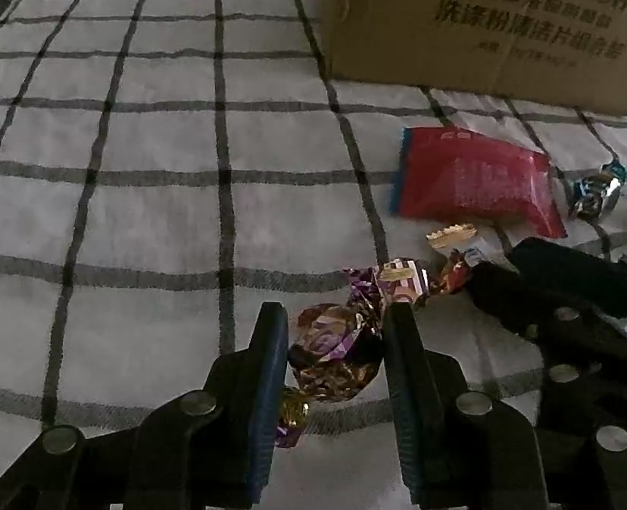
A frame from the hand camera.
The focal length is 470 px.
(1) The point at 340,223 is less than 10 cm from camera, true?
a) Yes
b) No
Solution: b) No
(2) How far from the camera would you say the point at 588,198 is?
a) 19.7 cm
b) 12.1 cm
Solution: a) 19.7 cm
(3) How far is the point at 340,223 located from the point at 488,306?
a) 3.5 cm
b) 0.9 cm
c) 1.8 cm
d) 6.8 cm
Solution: d) 6.8 cm
